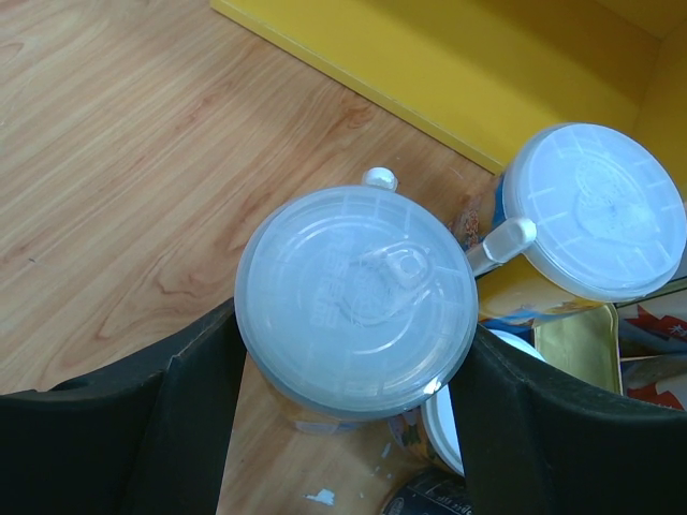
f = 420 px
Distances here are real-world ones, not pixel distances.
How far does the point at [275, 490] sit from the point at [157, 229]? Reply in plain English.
That's roughly 16cm.
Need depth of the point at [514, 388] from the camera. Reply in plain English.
8cm, roughly.
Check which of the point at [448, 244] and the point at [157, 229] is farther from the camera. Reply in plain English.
The point at [157, 229] is more distant.
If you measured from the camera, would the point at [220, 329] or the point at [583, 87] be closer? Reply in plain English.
Should be the point at [220, 329].
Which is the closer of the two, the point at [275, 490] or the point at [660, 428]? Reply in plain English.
the point at [660, 428]
